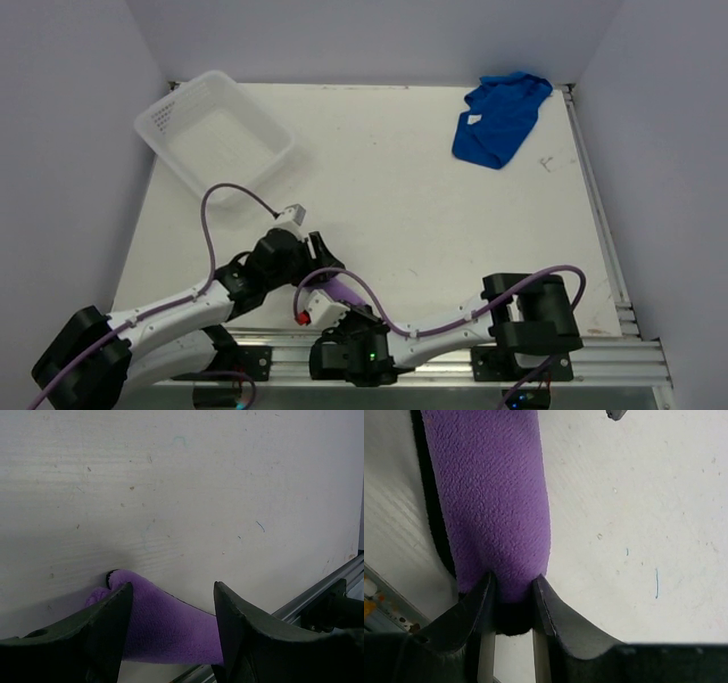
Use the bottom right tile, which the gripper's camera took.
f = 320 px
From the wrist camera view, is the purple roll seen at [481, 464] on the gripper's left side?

Yes

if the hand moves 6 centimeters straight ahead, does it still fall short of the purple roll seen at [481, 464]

No

